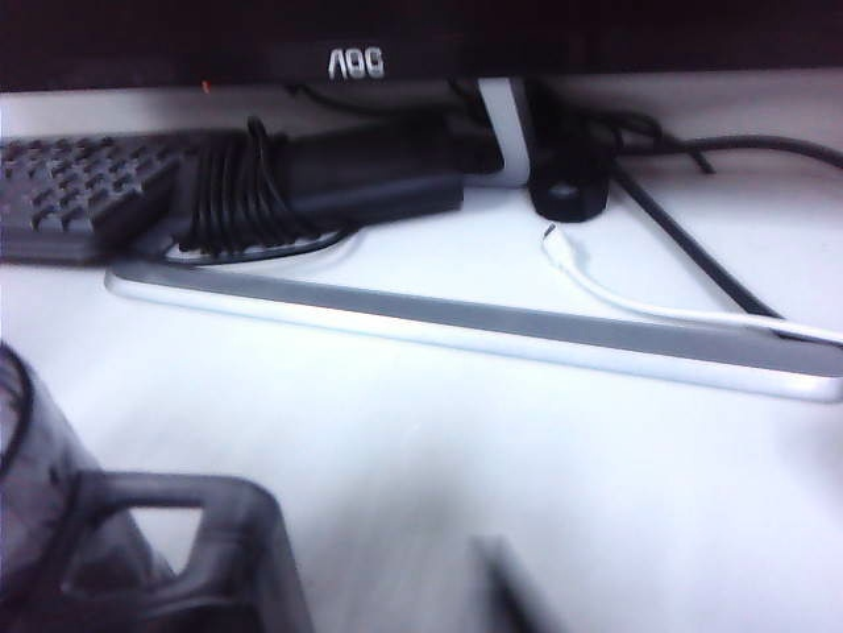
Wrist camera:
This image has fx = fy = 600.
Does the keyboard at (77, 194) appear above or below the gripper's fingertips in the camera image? above
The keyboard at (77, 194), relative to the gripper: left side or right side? left
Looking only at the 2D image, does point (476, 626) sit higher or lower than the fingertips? lower
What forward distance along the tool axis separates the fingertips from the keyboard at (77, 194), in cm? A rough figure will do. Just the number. 24
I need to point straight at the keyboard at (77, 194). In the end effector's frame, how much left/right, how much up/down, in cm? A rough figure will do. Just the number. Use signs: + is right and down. -19, 3
